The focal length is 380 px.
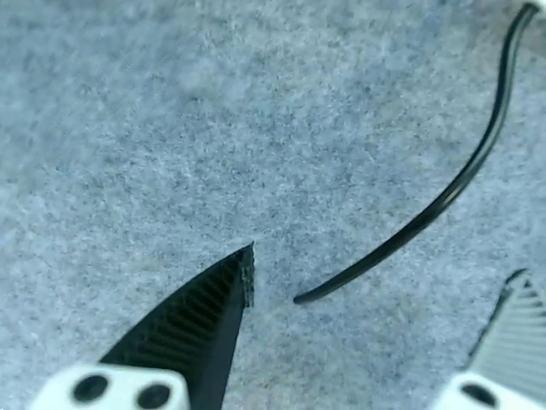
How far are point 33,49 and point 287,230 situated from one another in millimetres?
105

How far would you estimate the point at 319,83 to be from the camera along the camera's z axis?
0.397 feet

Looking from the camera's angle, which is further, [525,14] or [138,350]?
[525,14]

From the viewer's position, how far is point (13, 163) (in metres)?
0.146

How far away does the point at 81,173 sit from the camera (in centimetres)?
14.4

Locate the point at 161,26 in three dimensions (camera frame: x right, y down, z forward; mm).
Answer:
(-34, -55, 119)

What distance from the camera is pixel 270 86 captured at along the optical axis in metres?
0.123

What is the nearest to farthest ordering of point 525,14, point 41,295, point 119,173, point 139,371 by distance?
point 139,371 < point 525,14 < point 119,173 < point 41,295

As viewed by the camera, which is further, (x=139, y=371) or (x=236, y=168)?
(x=236, y=168)

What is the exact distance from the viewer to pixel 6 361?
0.190 meters

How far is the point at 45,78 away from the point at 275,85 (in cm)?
7.8

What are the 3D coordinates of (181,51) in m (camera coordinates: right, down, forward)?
(-0.029, -0.048, 0.122)

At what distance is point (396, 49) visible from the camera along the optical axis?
11.5 cm

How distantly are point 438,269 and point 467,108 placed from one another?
58mm

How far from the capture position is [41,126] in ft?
0.452

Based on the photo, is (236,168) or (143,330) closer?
(143,330)

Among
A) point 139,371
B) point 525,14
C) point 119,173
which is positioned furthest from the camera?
point 119,173

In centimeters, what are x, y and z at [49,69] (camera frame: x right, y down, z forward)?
(-7.4, -4.5, 12.9)

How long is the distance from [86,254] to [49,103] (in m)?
0.060

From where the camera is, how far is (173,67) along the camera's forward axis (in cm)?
12.4

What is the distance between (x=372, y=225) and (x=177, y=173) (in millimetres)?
73

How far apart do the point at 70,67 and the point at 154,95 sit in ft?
0.096

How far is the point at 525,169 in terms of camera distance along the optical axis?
0.127 metres
